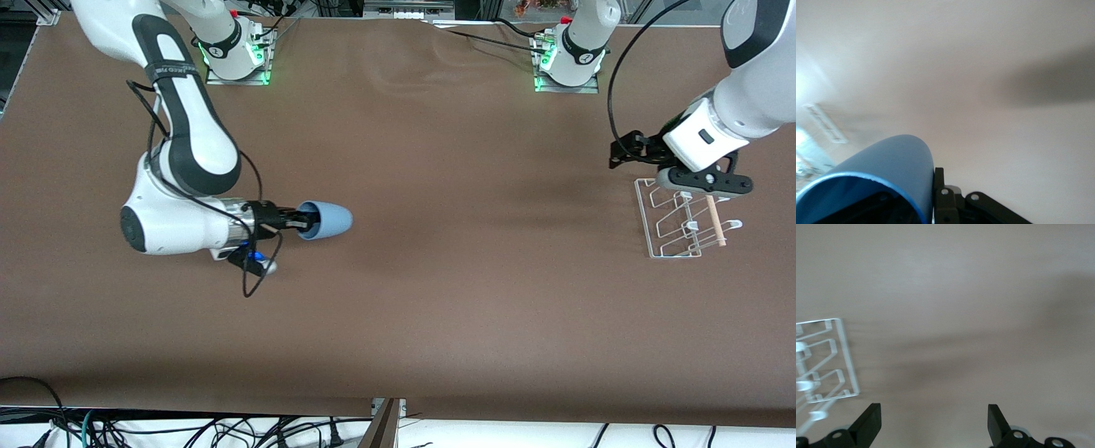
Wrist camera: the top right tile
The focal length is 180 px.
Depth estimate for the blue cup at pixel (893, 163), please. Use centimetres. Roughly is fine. Roughly 11 cm.
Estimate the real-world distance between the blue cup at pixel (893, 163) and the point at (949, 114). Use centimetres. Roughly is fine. Straight line: 32 cm.
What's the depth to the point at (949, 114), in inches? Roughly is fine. Looks like 17 in.
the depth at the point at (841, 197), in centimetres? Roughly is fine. Estimated at 13 cm.
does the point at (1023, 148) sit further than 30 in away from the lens No.
